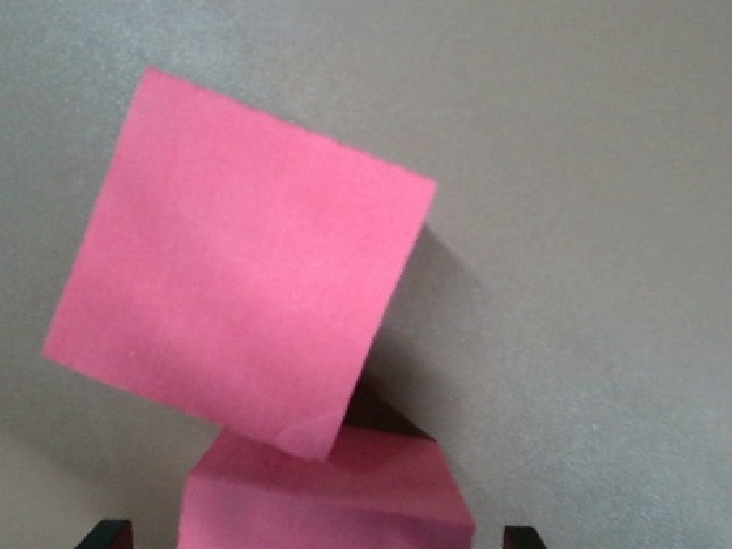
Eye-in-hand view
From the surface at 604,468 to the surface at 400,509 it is 90 mm.
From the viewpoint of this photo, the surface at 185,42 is 178 mm away.
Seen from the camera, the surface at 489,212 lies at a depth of 182 mm.
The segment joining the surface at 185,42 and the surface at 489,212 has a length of 98 mm.
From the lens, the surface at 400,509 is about 124 mm away.
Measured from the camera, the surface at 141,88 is 118 mm away.
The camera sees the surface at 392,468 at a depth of 149 mm.
